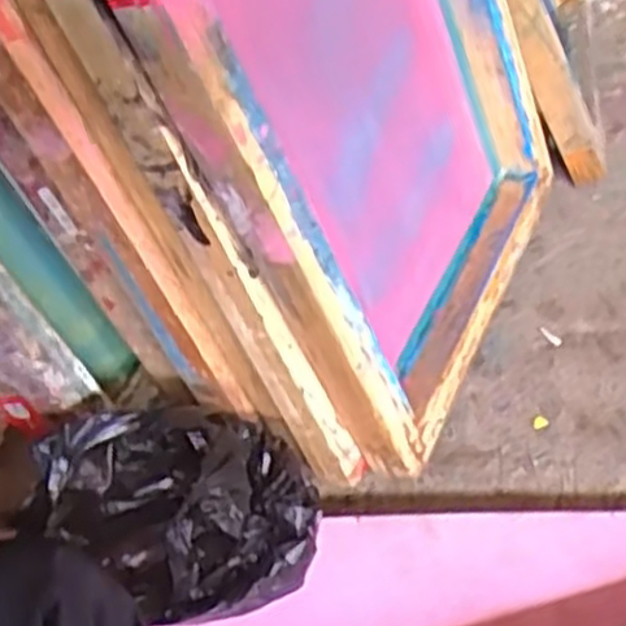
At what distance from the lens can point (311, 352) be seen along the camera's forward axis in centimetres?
64.5

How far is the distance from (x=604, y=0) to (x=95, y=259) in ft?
2.726

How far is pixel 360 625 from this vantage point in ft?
2.115

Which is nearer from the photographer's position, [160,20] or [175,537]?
[160,20]

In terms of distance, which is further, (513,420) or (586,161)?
(586,161)

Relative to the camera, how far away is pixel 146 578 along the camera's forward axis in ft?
2.219

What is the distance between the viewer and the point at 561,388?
0.783 meters

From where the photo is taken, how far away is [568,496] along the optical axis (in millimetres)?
713

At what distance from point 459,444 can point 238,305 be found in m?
0.241

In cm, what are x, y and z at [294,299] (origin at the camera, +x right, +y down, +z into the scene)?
(-1.1, -1.0, 61.5)

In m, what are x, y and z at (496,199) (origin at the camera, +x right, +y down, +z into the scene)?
(0.176, -0.109, 0.871)

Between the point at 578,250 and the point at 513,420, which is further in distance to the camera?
the point at 578,250

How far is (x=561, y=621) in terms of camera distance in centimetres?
64.1

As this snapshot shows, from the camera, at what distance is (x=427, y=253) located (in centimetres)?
78.1

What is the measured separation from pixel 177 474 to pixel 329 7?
363 millimetres

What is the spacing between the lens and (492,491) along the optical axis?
728 millimetres

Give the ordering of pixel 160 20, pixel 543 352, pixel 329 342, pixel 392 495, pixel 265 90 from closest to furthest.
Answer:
pixel 160 20
pixel 265 90
pixel 329 342
pixel 392 495
pixel 543 352

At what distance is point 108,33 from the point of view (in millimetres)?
510

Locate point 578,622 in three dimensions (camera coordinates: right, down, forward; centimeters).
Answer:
(18.3, 21.1, 63.9)

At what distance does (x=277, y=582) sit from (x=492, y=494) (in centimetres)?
18.3

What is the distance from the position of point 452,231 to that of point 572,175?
211mm

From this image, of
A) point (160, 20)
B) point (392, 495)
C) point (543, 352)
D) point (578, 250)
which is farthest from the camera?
point (578, 250)

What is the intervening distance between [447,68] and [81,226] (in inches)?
13.47
